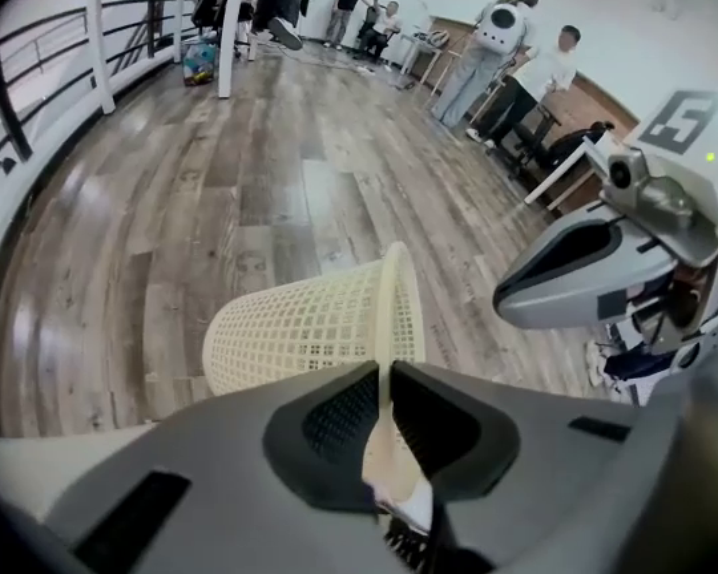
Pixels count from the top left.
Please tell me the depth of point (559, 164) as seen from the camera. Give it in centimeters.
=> 104.2 cm
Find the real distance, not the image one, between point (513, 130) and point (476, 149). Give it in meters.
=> 0.451 m
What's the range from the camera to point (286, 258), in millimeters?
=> 465 mm
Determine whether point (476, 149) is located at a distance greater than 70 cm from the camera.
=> Yes
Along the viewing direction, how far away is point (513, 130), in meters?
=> 1.238 m
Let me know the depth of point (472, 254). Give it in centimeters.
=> 70.2 cm
